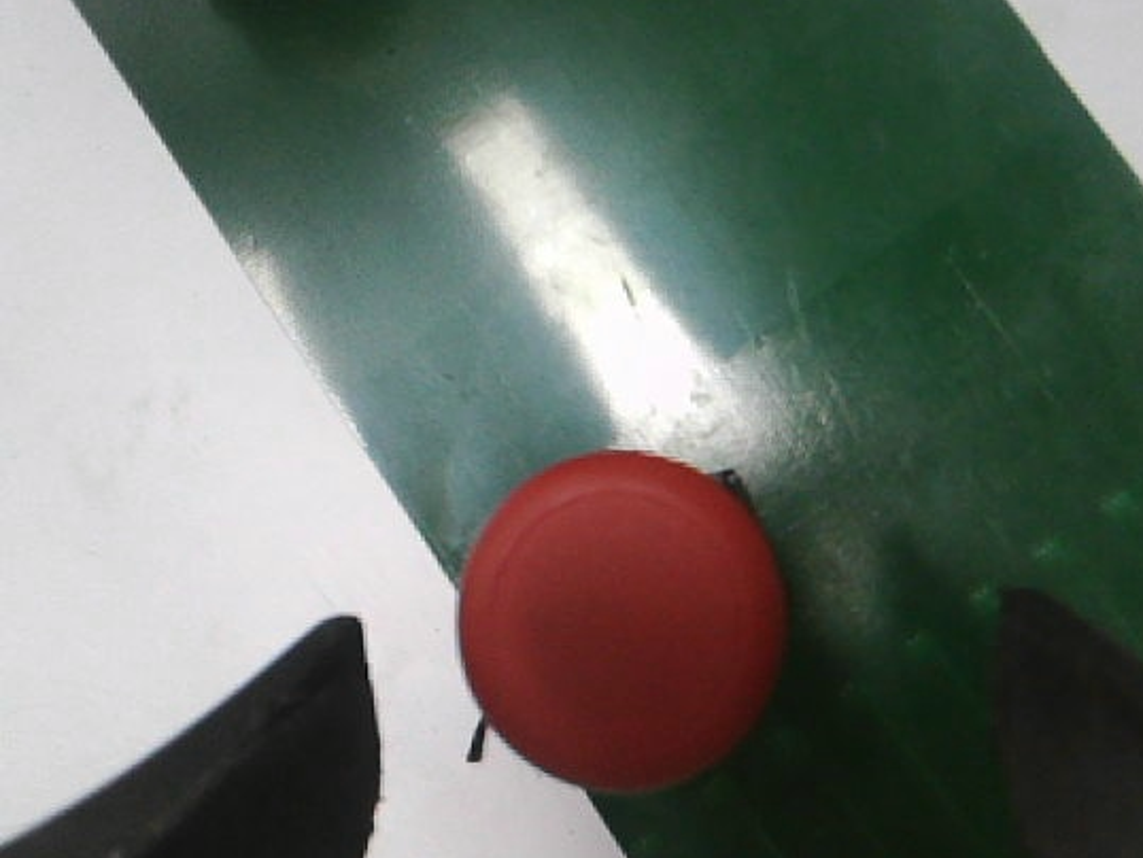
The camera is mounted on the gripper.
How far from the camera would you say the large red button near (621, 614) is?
12.2 centimeters

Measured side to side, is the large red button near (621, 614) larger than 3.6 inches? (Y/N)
N

